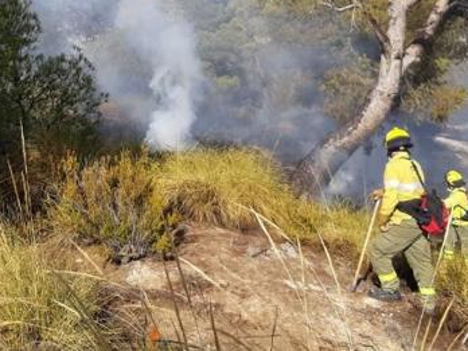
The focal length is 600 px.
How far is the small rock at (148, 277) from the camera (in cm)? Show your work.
Opposite edges: (125, 276), (165, 276)
Actual span ~ 29.3 cm
Span in pixels = 165 - 125 = 40 px
Depth = focal length * actual span / span in pixels = 600 * 29.3 / 40 = 439.5 cm
